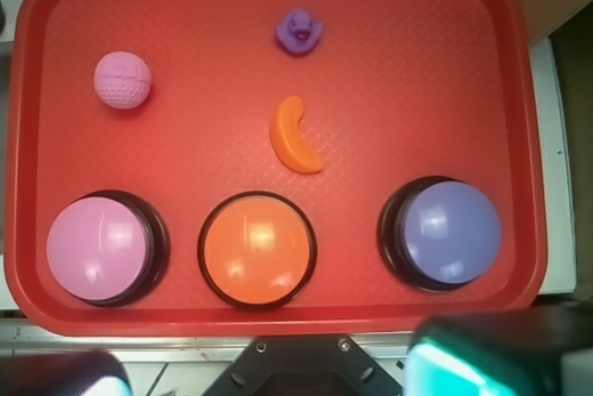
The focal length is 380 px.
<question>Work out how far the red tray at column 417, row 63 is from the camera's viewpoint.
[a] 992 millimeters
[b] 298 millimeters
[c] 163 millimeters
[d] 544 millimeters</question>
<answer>b</answer>
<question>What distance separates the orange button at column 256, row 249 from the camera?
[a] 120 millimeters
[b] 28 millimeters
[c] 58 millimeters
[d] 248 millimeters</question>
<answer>d</answer>
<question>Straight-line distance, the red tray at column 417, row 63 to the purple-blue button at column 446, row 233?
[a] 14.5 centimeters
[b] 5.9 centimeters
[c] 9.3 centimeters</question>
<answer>a</answer>
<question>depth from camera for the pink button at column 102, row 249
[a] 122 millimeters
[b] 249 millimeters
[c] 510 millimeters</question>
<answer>b</answer>
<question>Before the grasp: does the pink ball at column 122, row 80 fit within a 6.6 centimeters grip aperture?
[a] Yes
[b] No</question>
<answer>a</answer>
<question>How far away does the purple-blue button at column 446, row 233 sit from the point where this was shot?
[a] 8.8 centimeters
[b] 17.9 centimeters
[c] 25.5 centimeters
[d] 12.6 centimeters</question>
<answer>c</answer>
